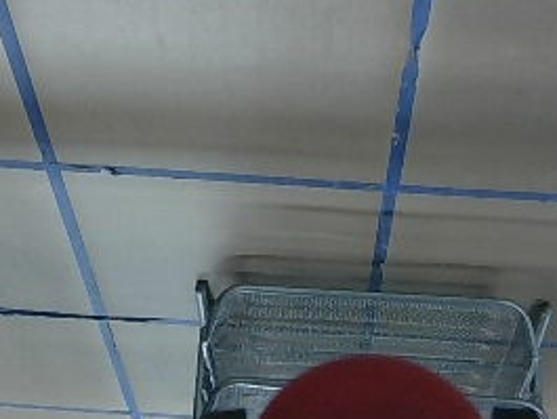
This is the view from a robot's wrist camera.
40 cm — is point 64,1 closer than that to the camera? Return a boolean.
false
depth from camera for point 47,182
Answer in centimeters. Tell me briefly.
Along the camera's viewing axis, point 47,182 is 70.8 cm out.
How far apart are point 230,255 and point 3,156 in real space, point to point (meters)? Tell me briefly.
The distance separating point 230,255 and point 3,156 is roughly 0.196 m.
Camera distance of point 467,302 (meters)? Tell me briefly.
From where the picture was taken, point 467,302 is about 0.790 m away.
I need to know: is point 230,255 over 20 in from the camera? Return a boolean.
true
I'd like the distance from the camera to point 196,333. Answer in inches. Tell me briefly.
The estimated depth of point 196,333 from the camera is 35.9 in.
